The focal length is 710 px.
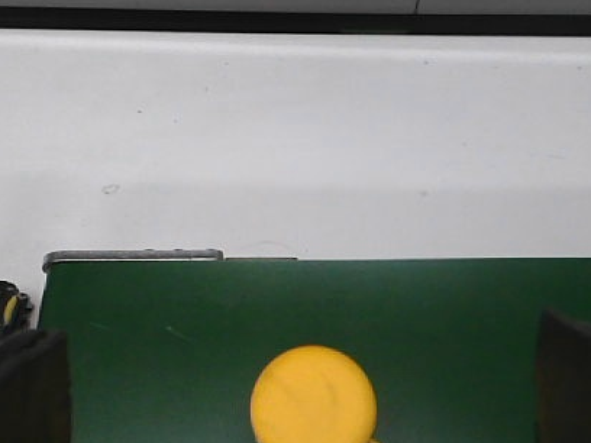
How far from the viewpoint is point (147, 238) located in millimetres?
392

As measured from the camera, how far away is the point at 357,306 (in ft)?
0.999

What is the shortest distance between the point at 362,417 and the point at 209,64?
0.276 metres

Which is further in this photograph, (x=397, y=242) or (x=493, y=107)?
(x=493, y=107)

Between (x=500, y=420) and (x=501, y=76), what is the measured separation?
0.781 feet

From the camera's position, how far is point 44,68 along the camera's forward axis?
0.445 m

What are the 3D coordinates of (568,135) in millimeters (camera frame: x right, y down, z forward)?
(163, -51, 424)

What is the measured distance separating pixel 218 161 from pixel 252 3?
0.108m

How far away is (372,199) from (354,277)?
0.339 feet

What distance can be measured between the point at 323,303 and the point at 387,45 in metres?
0.215

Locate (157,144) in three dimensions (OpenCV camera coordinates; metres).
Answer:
(-0.082, -0.046, 0.421)

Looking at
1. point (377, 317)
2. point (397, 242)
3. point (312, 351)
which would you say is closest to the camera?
point (312, 351)

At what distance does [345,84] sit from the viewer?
1.447 ft

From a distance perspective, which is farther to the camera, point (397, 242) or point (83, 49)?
point (83, 49)

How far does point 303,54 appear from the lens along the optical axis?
17.77 inches

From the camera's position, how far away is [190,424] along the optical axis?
284 mm

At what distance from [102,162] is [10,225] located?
6.1 cm

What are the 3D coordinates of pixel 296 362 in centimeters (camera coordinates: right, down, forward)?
(0.0, 4.9, 24.9)

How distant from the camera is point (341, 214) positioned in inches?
15.73

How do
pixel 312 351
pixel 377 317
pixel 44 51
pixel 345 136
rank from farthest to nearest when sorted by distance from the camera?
pixel 44 51 → pixel 345 136 → pixel 377 317 → pixel 312 351

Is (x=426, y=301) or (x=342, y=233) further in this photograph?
(x=342, y=233)

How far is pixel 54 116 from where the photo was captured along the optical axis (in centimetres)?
42.9

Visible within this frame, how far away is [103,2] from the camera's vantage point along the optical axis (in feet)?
1.473
